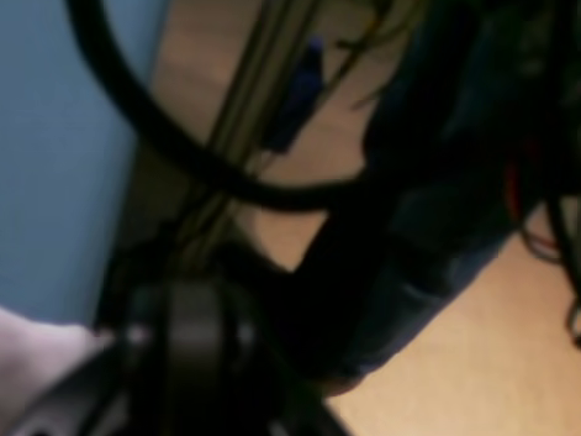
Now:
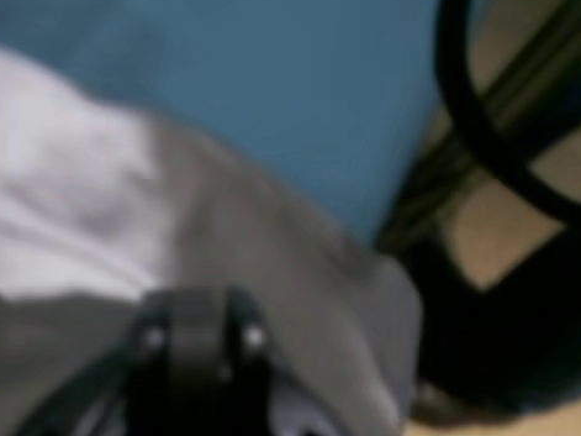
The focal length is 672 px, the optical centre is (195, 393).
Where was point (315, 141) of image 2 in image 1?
[10, 195]
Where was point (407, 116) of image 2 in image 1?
[108, 145]
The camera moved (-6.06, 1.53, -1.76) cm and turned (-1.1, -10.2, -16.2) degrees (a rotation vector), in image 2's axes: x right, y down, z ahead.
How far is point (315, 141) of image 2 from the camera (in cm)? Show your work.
In image 1: (10, 195)
Lens distortion: small
With the camera's turn undone = (10, 195) rotated by (1.1, 10.2, 16.2) degrees = (194, 160)
Shift in x = 194 - 315 = -121 px
Pixels from centre = 194 - 195 = -1 px
Depth = (focal length × move right - pixels from centre × move ahead) / shift = (672 × (-6.06) - (-1) × (-1.76)) / (-121) = (-4072.32 - 1.76) / (-121) = -4074.08 / (-121) = 33.7 cm
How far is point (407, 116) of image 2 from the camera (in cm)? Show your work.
In image 1: (108, 145)
Lens distortion: small
With the camera's turn undone = (108, 145) rotated by (1.1, 10.2, 16.2) degrees = (301, 132)
Shift in x = 301 - 407 = -106 px
Pixels from centre = 301 - 195 = 106 px
Depth = (focal length × move right - pixels from centre × move ahead) / shift = (672 × (-6.06) - 106 × (-1.76)) / (-106) = (-4072.32 - (-186.56)) / (-106) = -3885.76 / (-106) = 36.7 cm
